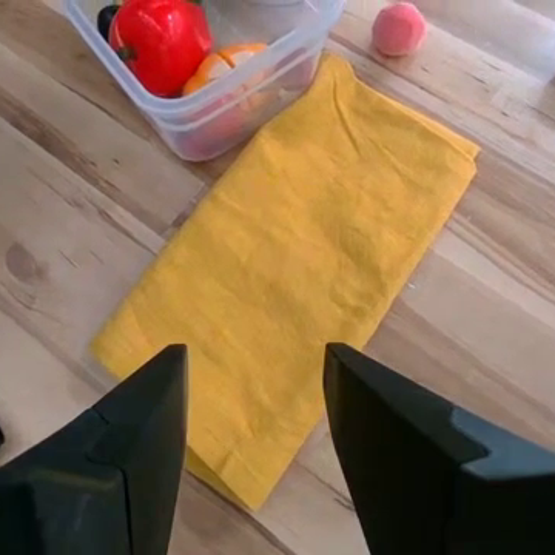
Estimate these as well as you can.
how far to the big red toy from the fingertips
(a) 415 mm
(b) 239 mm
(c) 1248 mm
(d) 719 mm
b
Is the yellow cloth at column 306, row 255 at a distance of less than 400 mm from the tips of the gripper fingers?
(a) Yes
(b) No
a
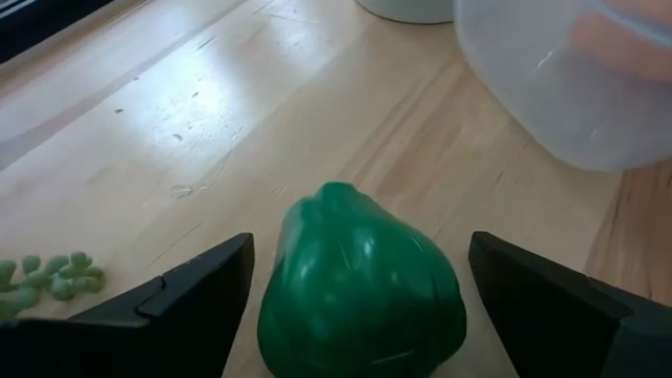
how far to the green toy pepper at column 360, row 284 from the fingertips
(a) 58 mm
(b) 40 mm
b
